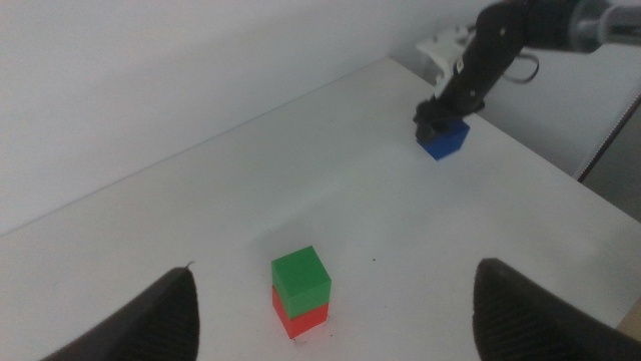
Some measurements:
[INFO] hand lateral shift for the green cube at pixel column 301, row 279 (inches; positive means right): -0.9
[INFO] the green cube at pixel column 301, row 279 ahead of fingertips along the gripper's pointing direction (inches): 12.3
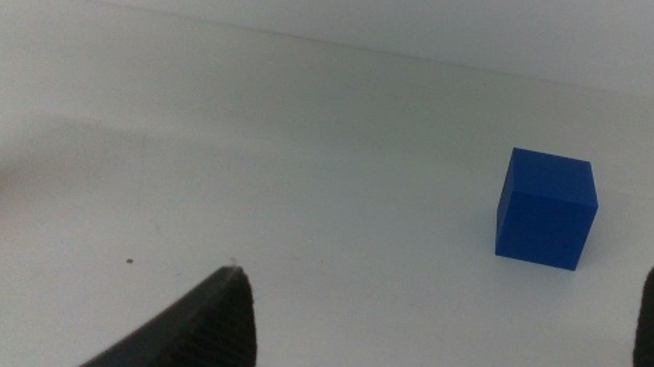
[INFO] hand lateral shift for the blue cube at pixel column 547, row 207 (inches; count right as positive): 2.8
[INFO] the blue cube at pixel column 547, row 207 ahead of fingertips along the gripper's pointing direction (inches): 8.9
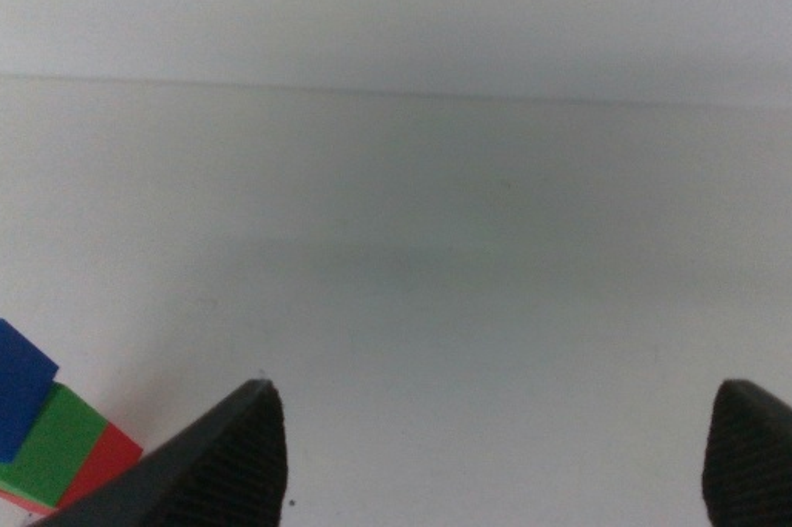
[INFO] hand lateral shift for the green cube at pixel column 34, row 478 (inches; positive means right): -8.0
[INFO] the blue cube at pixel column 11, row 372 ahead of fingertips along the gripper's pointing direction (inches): 6.6
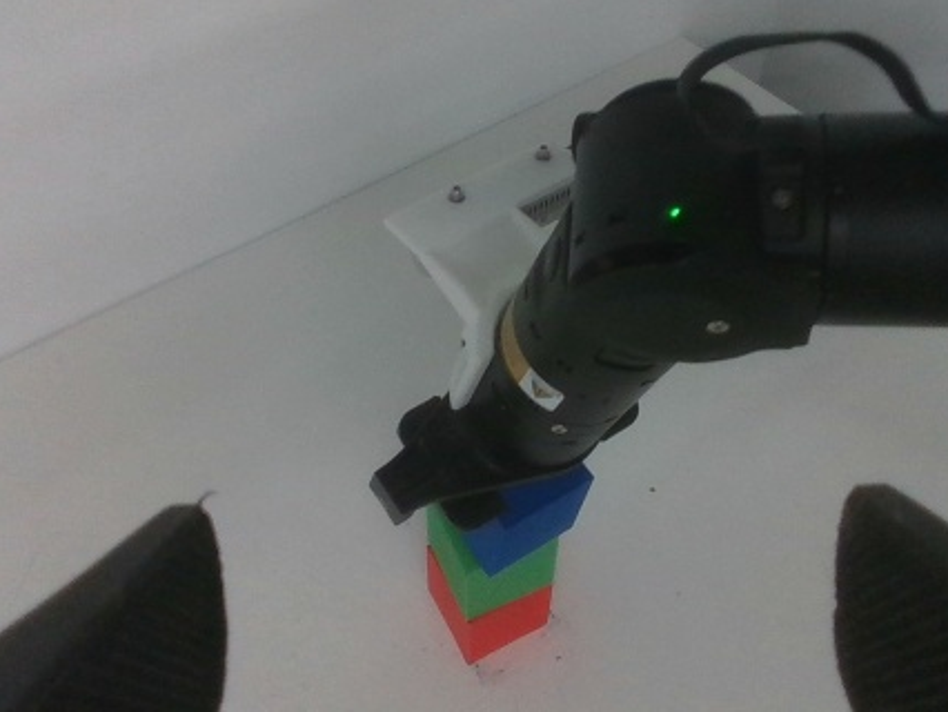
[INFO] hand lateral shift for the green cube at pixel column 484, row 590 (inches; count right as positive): -0.4
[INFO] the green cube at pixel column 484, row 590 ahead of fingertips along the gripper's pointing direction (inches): 12.1
